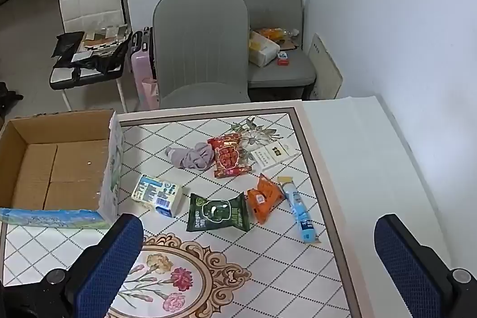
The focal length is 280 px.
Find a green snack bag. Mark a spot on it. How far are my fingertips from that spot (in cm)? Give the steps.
Where the fingertips would meet: at (260, 212), depth ≈ 12.9 cm
Green snack bag: at (206, 213), depth ≈ 54.5 cm
Ahead = object depth - fingertip depth = 54.5 - 12.9 = 41.6 cm
Right of the fingertips ≈ -10.5 cm
Down from the fingertips ≈ 12.1 cm
Distance = √(ahead² + right² + down²) = √(41.6² + (-10.5)² + 12.1²) = 44.6 cm
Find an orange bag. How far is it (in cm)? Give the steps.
Position in the image: (266, 195)
Opposite edges: (253, 210), (274, 183)
Size in pixels = √((274 - 253)² + (210 - 183)²) = 34 px
Physical size ≈ 7.4 cm
Distance = focal length · physical size / size in pixels = 280 · 7.4 / 34 = 60.9 cm
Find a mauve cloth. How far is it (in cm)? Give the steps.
Position in the image: (199, 156)
Opposite edges: (170, 156), (213, 156)
Size in pixels = 213 - 170 = 43 px
Physical size ≈ 10.0 cm
Distance = focal length · physical size / size in pixels = 280 · 10.0 / 43 = 65.1 cm
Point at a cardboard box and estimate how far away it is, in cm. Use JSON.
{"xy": [54, 173], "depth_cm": 56.0}
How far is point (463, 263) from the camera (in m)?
0.522
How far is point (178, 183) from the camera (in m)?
0.611
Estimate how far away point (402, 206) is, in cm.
63.9
